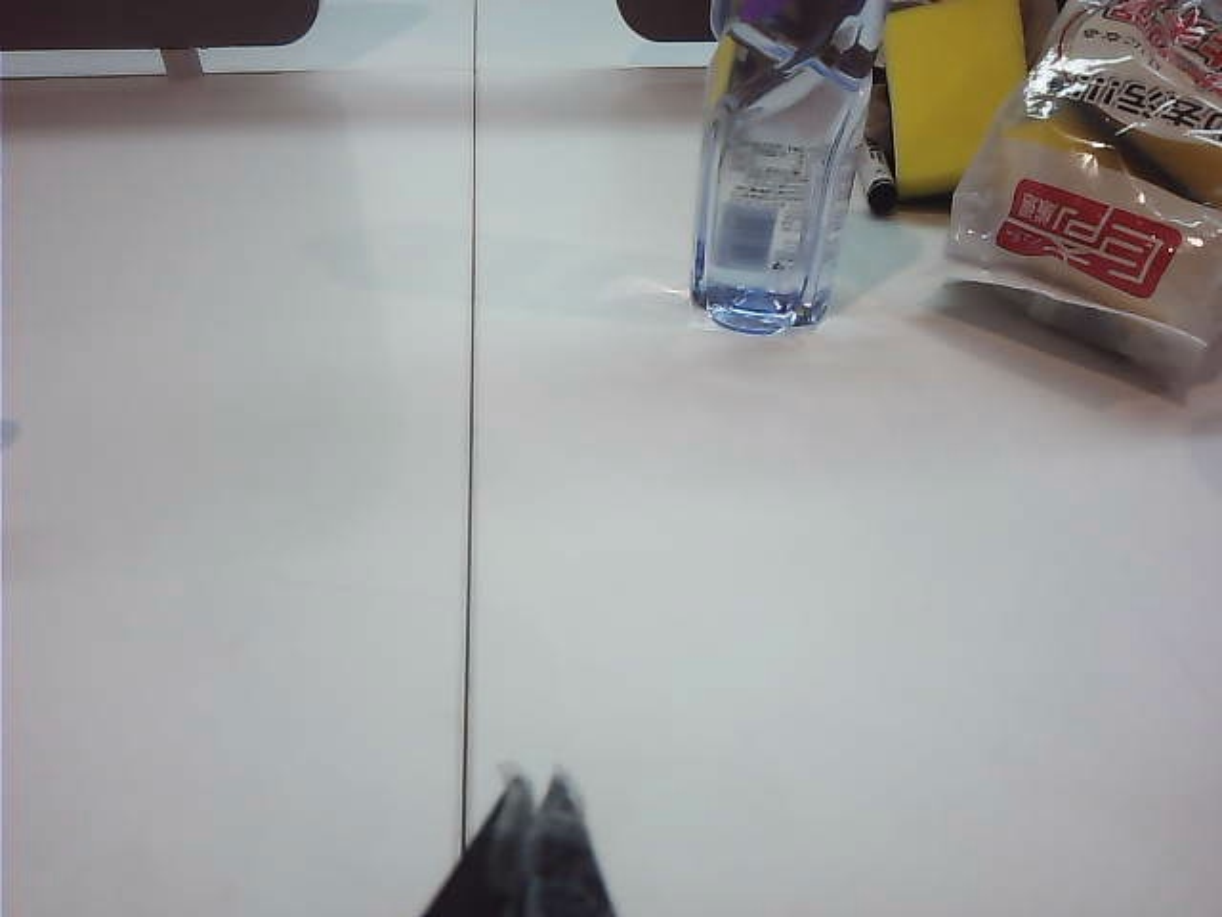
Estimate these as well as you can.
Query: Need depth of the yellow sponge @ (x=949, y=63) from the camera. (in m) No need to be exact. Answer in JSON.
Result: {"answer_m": 0.44}
